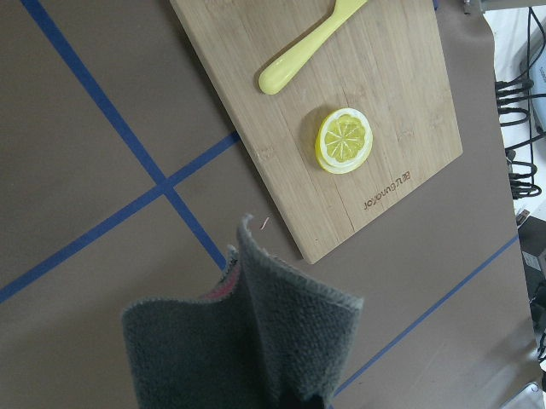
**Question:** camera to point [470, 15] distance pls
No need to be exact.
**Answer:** ~44 cm

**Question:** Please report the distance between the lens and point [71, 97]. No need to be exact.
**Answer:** ~30 cm

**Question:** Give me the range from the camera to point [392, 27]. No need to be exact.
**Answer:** ~39 cm

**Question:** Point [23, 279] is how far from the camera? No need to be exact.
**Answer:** ~33 cm

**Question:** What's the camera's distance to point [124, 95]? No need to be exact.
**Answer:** ~32 cm

